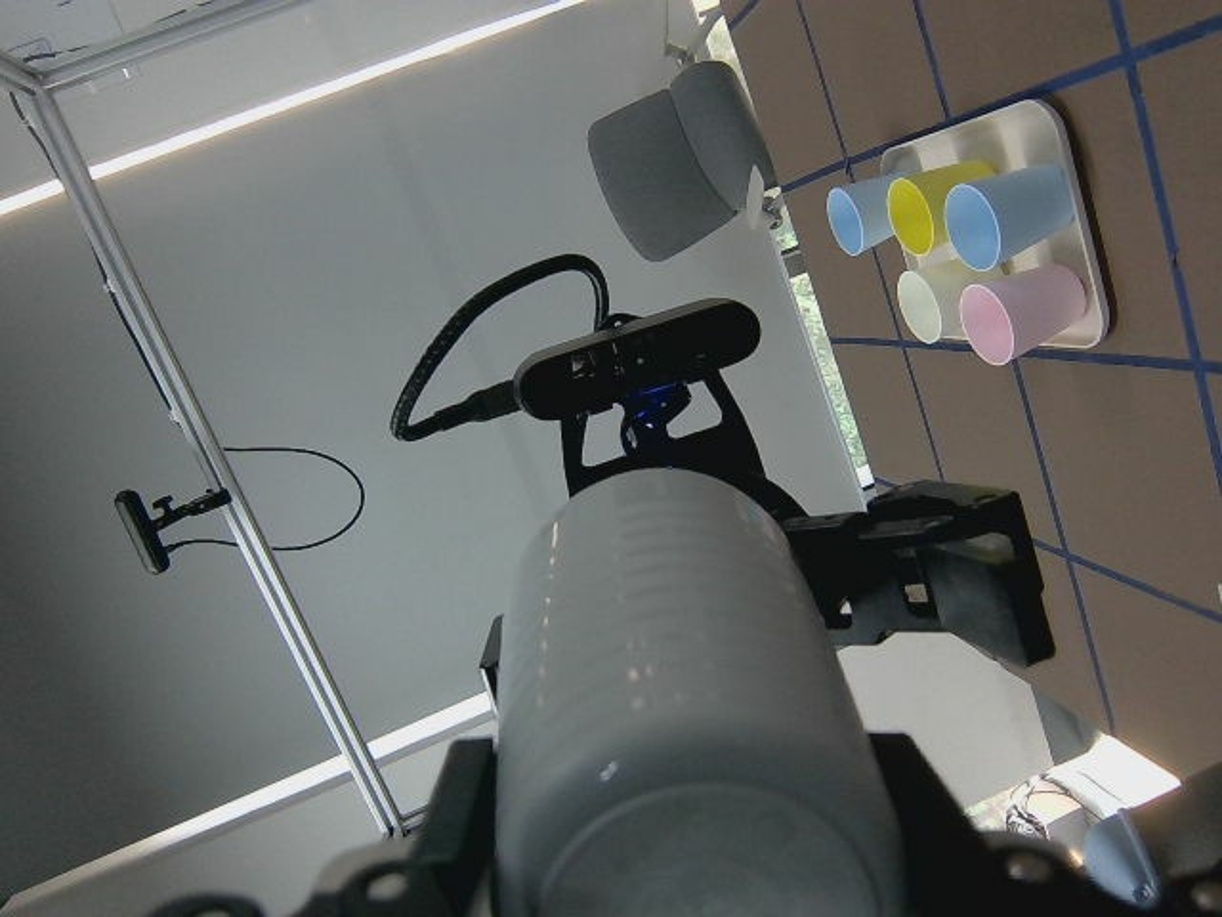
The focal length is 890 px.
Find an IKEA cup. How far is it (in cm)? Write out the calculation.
Pixel: (999, 214)
Edge pixels: (1000, 176), (1018, 250)
Apparent span = √((1018 - 1000)² + (250 - 176)²) = 76 px
True span ≈ 6.3 cm
Depth = focal length · true span / apparent span = 890 · 6.3 / 76 = 73.8 cm
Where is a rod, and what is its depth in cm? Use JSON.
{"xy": [188, 415], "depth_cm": 123.9}
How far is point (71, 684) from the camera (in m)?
2.471
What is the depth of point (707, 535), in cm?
15.7
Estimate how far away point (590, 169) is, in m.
2.343
